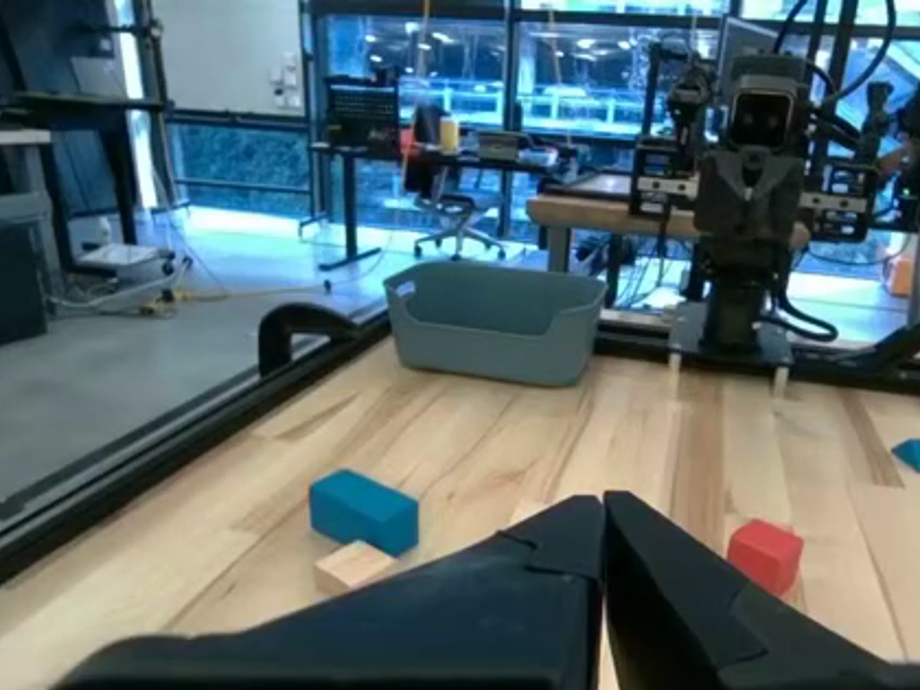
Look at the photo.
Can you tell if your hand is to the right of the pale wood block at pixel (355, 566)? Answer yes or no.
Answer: Yes.
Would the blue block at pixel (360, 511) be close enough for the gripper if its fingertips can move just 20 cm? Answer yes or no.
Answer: No.
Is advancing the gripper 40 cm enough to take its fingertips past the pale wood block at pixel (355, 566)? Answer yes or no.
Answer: Yes.
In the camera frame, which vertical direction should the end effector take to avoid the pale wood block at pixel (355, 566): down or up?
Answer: up
